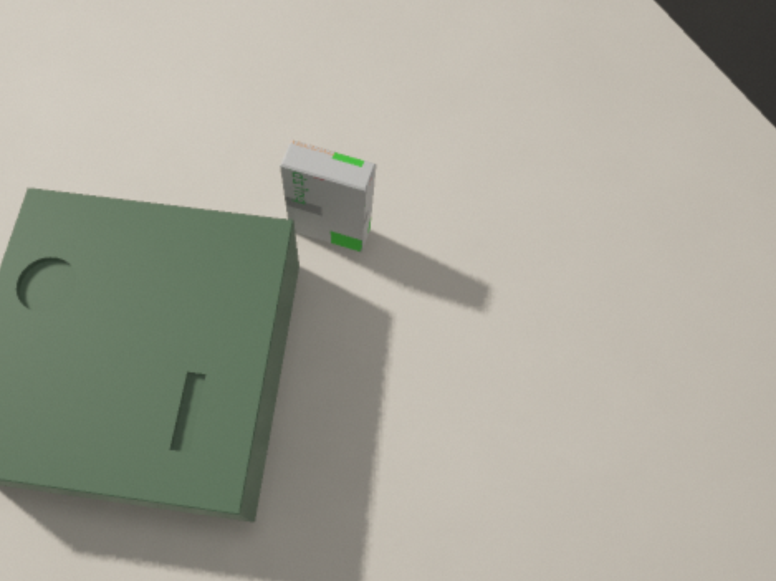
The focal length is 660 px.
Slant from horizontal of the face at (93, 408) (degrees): 0
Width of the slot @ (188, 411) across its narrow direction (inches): 0.3
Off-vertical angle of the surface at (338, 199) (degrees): 0
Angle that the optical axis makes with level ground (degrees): 67
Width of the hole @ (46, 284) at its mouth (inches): 0.9
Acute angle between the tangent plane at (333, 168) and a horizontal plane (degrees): 0
